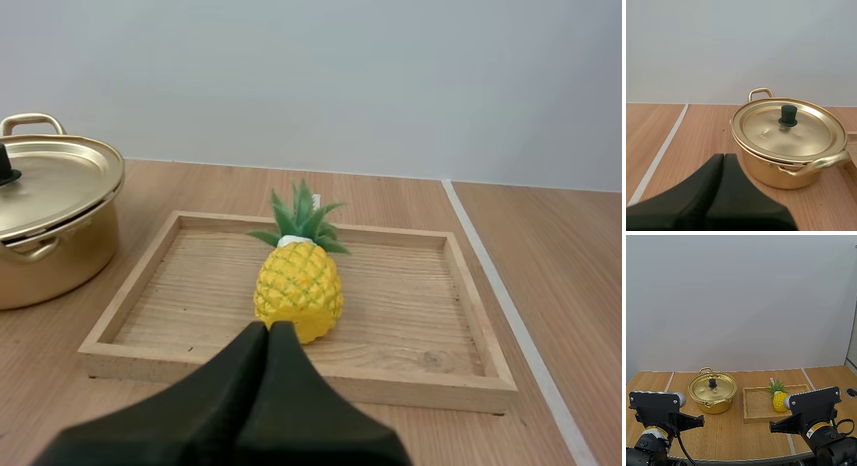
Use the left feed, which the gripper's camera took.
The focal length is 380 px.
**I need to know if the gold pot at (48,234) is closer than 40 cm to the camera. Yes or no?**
Yes.

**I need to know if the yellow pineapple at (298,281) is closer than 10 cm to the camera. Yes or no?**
No.

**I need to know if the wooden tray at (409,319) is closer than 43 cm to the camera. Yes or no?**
Yes.

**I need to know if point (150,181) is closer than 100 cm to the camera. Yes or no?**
Yes.

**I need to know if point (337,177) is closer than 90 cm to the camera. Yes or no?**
Yes.

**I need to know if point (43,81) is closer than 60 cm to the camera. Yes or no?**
Yes.

